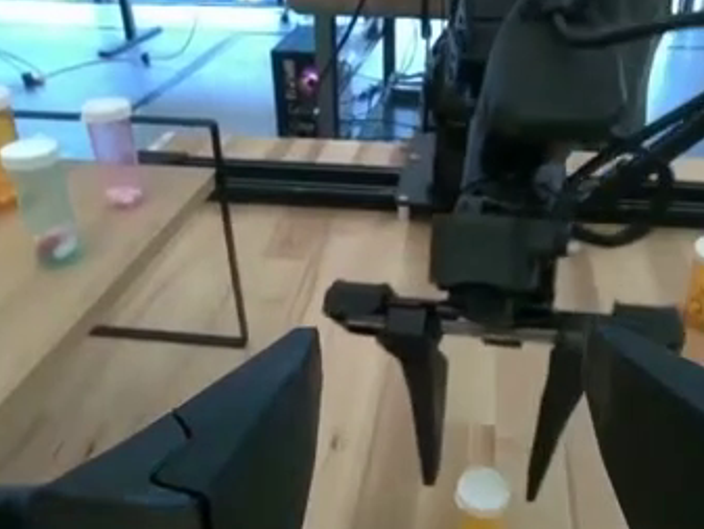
Say the depth of the spot at column 585, row 220. -> Its depth is about 69.1 centimeters.
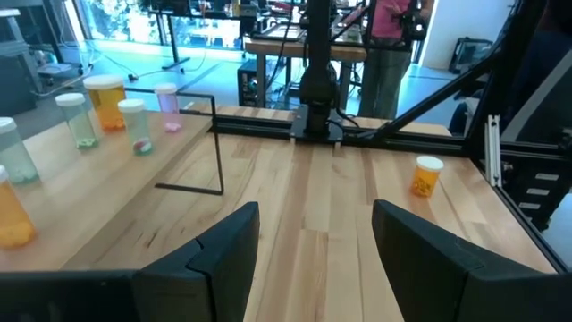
Say the depth of the spot at column 467, row 177. -> Its depth is about 60.8 centimeters.
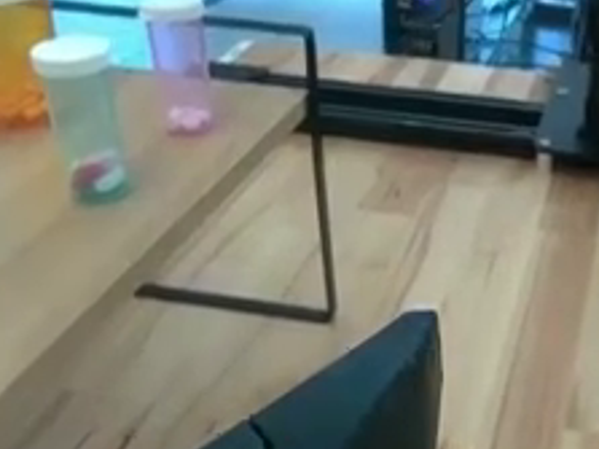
Say the depth of the spot at column 240, row 369. -> Its depth is about 50.8 centimeters.
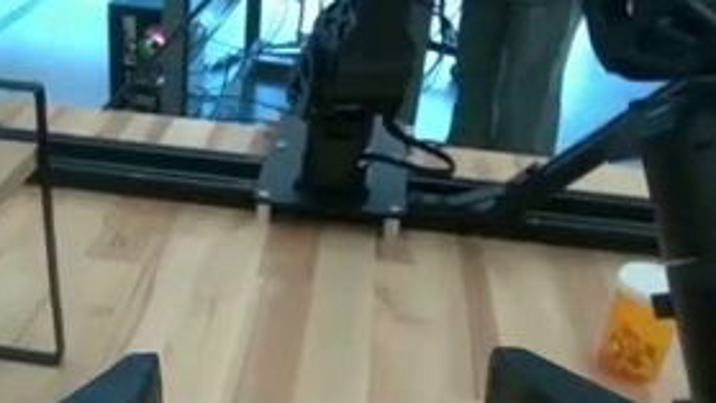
Say the depth of the spot at column 334, row 60. -> Its depth is about 63.6 centimeters.
